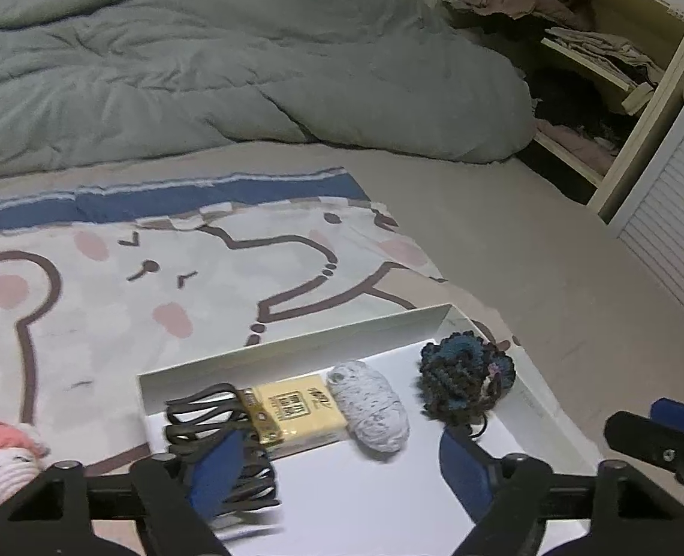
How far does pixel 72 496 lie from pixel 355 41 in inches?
42.87

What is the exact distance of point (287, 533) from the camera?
26.9 cm

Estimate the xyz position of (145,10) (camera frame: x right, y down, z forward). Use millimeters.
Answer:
(-391, -556, 728)

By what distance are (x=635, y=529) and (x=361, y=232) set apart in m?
0.533

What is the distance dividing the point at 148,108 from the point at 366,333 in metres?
0.481

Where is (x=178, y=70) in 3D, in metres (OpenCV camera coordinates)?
(-0.256, -0.336, 0.626)

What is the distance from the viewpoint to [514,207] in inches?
35.04

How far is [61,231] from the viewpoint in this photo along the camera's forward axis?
0.407 m

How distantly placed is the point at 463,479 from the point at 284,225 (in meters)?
0.456

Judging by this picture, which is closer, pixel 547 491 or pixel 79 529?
pixel 79 529

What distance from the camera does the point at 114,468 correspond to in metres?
0.265

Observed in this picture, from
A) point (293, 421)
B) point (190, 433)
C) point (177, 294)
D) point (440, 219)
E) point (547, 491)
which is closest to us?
point (547, 491)

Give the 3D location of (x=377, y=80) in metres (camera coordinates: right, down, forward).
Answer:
(0.077, -0.432, 0.907)

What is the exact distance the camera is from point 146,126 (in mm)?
599

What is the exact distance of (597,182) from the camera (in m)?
0.997

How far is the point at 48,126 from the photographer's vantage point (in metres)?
0.505

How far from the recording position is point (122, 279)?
1.311 feet

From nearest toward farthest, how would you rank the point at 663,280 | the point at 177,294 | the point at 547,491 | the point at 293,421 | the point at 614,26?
the point at 547,491 → the point at 293,421 → the point at 177,294 → the point at 663,280 → the point at 614,26

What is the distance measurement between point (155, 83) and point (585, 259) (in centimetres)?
85.2

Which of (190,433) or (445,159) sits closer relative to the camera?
(190,433)

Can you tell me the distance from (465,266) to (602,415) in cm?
28.9

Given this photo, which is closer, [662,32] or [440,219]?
[440,219]

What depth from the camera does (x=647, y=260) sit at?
3.101ft
